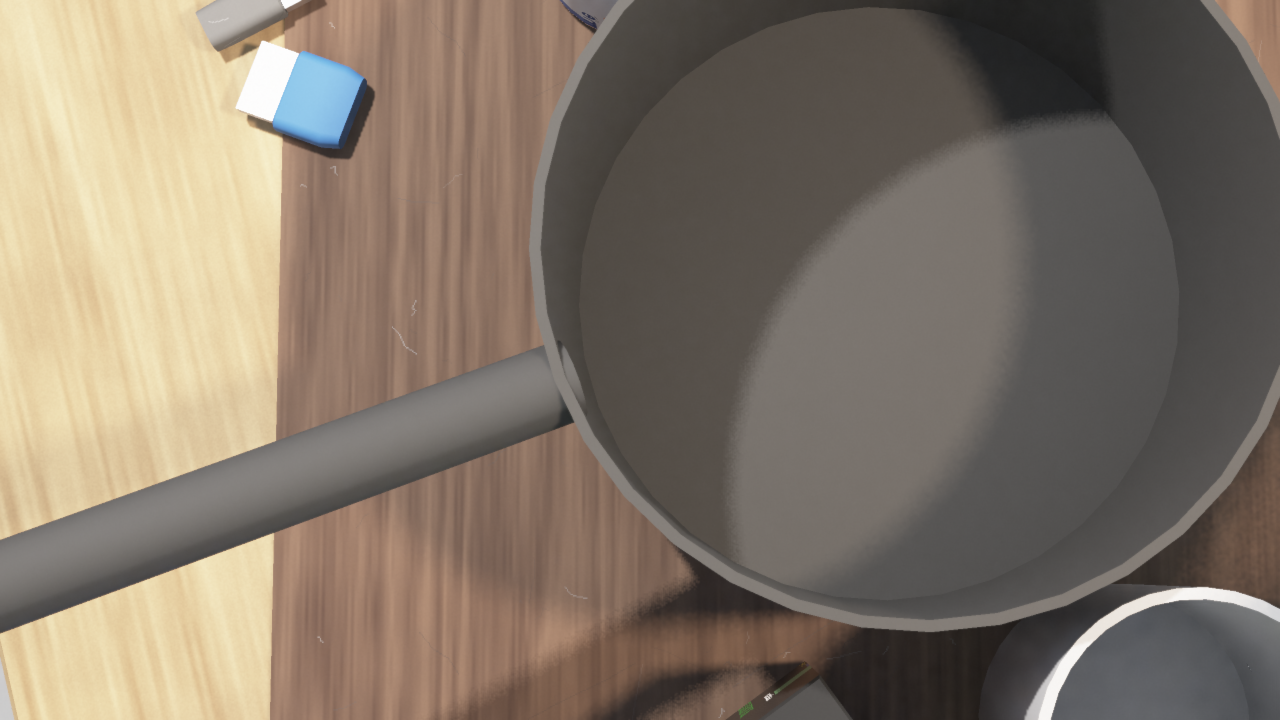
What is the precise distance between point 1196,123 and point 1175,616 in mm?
153

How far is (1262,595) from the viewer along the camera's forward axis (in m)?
0.598

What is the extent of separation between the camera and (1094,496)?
0.598 meters

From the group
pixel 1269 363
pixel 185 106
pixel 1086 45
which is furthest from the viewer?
pixel 185 106

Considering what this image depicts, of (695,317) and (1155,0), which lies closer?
(1155,0)

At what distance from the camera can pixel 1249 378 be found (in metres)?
0.513

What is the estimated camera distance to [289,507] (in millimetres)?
483

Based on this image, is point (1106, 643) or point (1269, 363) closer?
point (1269, 363)

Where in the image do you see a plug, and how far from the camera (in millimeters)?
(303,95), 613 millimeters

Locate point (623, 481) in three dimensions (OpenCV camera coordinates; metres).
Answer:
(-0.004, 0.031, 0.492)

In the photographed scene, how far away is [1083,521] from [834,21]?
0.176 metres

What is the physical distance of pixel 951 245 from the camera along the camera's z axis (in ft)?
1.995

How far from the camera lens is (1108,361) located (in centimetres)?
60.3

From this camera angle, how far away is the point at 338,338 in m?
0.615

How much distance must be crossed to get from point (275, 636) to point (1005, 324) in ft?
0.816

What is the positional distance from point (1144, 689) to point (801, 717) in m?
0.130

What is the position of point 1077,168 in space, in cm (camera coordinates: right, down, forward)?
(13.8, -6.0, 60.9)

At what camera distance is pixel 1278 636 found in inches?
20.35
